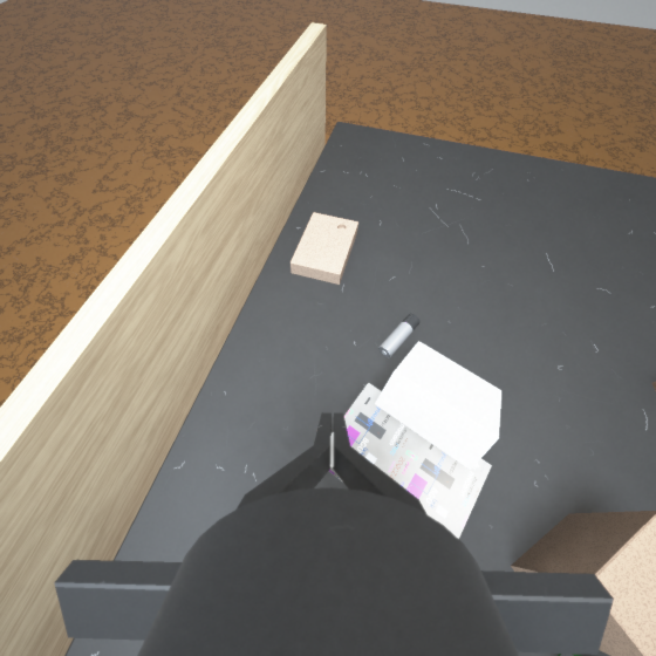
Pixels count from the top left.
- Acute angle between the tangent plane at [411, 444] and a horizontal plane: 0°
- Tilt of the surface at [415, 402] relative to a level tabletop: 54°
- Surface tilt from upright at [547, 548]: 0°
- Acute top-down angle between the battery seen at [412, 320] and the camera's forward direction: 40°
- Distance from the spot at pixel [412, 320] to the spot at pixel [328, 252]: 12cm
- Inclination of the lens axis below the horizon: 60°
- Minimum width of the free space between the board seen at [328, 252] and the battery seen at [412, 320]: 8cm
